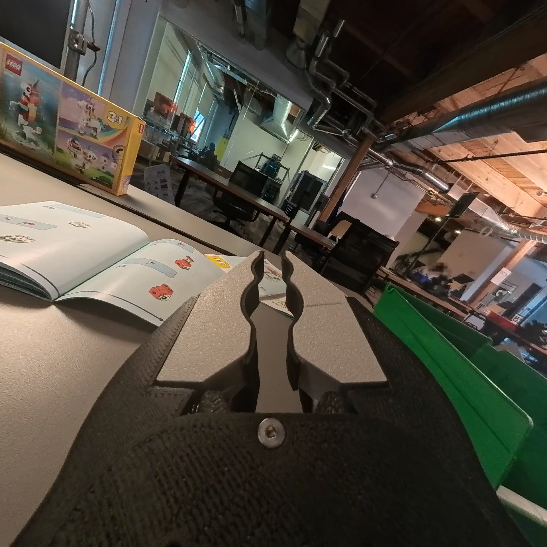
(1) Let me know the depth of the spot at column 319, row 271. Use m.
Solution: Its depth is about 2.119 m.
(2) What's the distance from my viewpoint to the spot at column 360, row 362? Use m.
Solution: I'd say 0.069 m.
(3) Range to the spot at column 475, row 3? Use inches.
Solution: Roughly 82.7 in.
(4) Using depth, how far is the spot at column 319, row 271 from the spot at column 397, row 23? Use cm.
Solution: About 350.6 cm apart.
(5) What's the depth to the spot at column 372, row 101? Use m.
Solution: Approximately 4.091 m.
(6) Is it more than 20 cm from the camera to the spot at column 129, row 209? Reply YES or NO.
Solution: YES.
